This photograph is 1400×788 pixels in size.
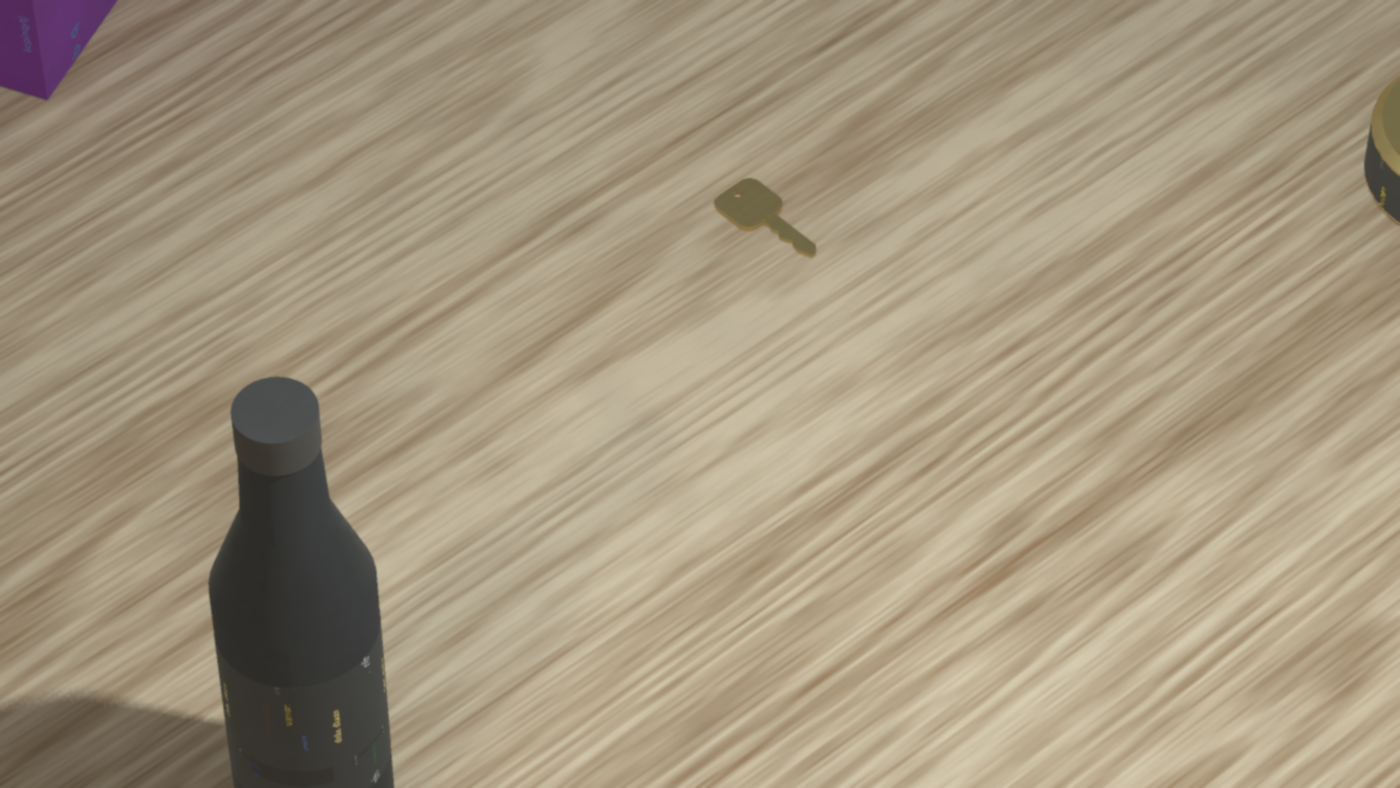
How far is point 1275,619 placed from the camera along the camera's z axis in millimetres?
1725

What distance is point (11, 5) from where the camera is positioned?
1.873m

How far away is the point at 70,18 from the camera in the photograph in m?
1.908

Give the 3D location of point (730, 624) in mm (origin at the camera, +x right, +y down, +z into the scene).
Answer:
(12, 90, 1723)

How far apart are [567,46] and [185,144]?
0.572ft

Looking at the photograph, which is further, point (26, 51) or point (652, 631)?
point (26, 51)

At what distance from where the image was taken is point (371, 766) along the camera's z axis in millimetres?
1613

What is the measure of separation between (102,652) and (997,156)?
451 mm

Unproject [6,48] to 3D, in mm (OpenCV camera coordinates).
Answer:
(-299, -149, 1895)

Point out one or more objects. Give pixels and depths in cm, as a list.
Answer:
- key (760, 213): 186.4 cm

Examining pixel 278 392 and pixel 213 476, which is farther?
pixel 213 476

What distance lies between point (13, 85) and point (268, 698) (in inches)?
17.64

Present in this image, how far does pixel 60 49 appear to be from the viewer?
1907 mm

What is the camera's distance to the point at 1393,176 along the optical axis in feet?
6.058

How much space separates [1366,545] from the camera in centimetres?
175.0

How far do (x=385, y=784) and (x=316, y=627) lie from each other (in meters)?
0.116

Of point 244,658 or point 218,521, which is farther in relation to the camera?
point 218,521

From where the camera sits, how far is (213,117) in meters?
1.905
